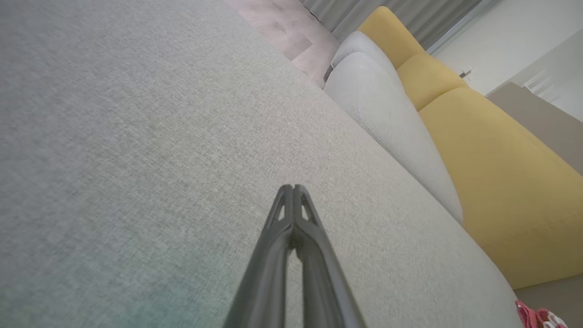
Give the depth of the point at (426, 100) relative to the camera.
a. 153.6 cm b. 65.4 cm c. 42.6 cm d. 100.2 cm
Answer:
a. 153.6 cm
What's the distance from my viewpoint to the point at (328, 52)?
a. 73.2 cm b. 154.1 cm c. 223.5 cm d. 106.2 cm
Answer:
c. 223.5 cm
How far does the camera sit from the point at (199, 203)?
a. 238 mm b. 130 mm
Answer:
b. 130 mm
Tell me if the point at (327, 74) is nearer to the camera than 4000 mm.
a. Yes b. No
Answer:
a. Yes
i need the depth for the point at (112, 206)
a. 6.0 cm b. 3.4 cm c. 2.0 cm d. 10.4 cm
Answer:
d. 10.4 cm
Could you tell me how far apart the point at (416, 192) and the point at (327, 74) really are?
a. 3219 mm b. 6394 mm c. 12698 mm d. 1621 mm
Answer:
d. 1621 mm
